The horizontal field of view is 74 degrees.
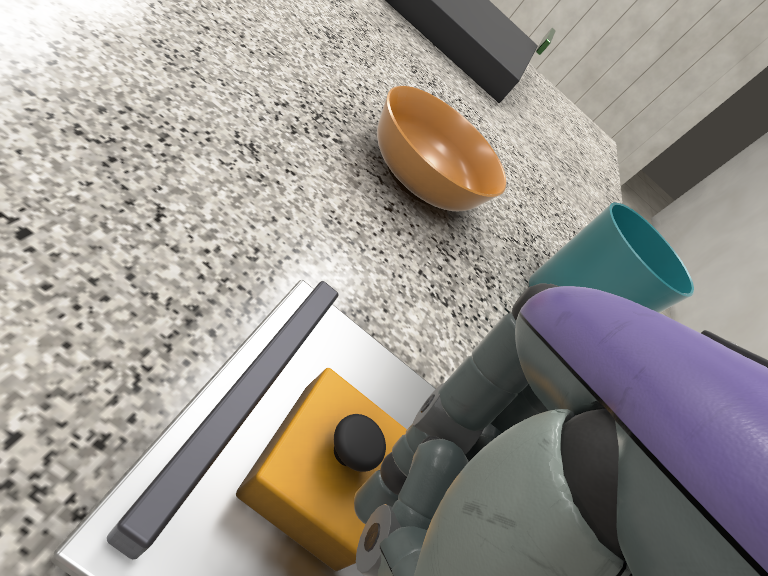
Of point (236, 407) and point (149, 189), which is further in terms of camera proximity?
point (149, 189)

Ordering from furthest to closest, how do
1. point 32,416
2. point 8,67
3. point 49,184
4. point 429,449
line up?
point 8,67, point 49,184, point 32,416, point 429,449

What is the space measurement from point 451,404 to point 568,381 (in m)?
0.054

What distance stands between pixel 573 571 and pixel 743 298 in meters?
3.359

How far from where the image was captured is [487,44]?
679 mm

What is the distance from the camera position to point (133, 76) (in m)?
0.302

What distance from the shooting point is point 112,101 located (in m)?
0.281

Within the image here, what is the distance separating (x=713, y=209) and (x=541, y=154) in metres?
3.703

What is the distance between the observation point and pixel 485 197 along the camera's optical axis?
1.251ft

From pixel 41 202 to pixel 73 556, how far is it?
0.148 metres

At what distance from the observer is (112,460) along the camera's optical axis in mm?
179

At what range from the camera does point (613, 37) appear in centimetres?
360.4

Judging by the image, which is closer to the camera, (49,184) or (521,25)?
(49,184)

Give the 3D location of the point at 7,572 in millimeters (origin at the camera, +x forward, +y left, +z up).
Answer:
(147, 109, -83)

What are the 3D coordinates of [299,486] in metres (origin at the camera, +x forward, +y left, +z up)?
(0.181, 0.030, -0.071)

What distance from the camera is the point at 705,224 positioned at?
3.602 metres

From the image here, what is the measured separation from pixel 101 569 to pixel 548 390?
145mm

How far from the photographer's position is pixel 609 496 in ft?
0.233

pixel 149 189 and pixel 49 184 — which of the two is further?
pixel 149 189

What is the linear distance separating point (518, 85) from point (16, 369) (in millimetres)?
801

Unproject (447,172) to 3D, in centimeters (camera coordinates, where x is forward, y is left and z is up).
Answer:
(44.9, -5.6, 10.2)

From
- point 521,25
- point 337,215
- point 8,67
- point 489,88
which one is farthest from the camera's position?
point 521,25

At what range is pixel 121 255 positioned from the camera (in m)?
0.228
